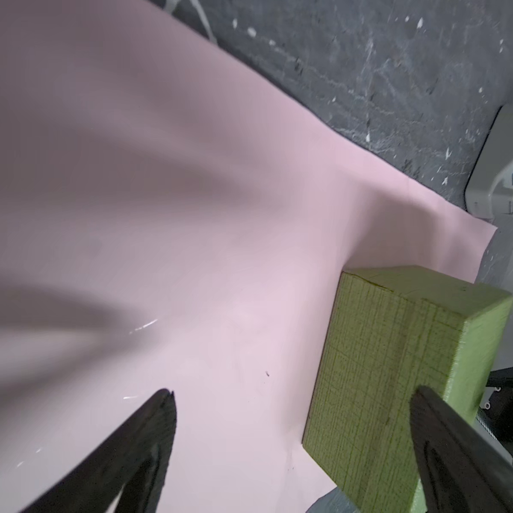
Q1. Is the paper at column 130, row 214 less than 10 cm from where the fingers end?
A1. Yes

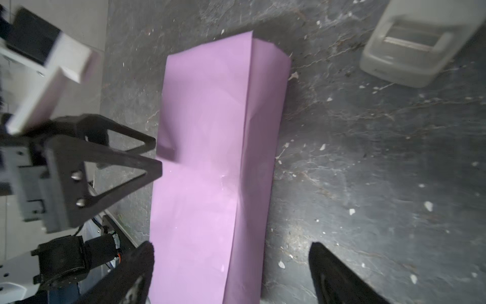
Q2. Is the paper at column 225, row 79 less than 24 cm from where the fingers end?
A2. Yes

